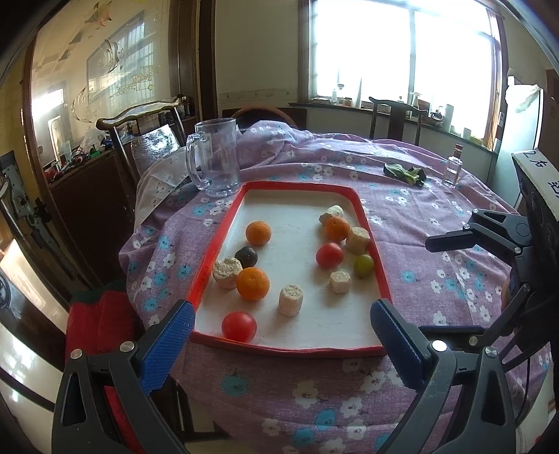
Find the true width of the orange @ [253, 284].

about 3.4cm

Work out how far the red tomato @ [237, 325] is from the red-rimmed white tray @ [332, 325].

about 9.7cm

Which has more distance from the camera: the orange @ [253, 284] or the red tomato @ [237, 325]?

the orange

